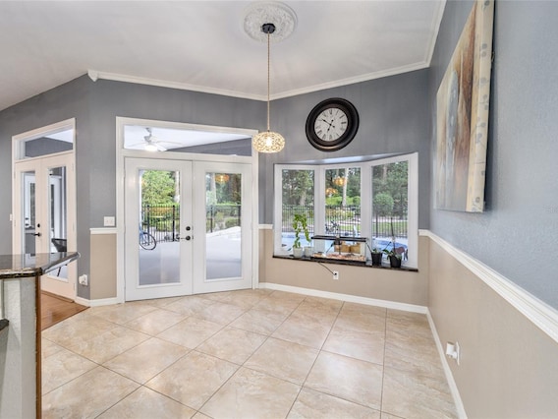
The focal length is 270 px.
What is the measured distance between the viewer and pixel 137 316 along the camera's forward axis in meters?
3.12

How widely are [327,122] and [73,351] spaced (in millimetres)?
3910

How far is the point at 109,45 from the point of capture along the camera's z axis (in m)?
2.85

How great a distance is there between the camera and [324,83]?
3.76m

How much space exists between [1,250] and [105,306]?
3.09 m

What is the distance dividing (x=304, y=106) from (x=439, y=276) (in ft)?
9.21

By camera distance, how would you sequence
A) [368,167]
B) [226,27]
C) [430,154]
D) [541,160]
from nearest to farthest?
[541,160]
[226,27]
[430,154]
[368,167]

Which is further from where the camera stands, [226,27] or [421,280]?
[421,280]

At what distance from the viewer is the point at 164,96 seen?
3689 mm

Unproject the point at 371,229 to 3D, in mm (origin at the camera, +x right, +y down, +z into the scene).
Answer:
(1324, 287, 3890)

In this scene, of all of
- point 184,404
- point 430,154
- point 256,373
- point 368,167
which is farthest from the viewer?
point 368,167

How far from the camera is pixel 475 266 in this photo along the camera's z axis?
59.1 inches

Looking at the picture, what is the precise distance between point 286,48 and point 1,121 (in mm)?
5192

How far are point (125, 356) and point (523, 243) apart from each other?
285 centimetres

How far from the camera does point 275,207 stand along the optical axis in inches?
166

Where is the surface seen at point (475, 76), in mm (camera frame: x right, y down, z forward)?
(963, -654, 1352)

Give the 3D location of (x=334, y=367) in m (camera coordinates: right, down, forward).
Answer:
(0.45, 1.30, 2.23)

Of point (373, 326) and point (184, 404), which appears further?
point (373, 326)

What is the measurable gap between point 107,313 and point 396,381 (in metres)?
3.21

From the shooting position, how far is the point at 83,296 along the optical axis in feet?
11.4

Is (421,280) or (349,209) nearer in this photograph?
(421,280)

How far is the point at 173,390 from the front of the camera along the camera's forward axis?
74.9 inches

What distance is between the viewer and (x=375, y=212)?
3853mm
